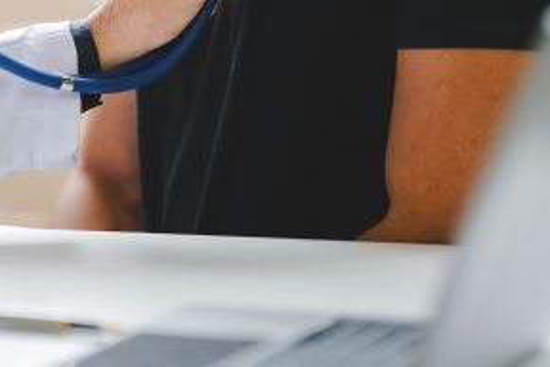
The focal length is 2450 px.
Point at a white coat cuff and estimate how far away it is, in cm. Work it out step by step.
Pixel: (56, 102)
Edge pixels: (52, 23), (58, 167)
Size in pixels = √((58 - 52)² + (167 - 23)²) = 144 px
Real size ≈ 10.8 cm
Depth = focal length × real size / size in pixels = 2450 × 10.8 / 144 = 183.8 cm
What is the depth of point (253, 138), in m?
1.945
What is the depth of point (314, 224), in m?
1.935
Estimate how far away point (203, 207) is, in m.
1.977
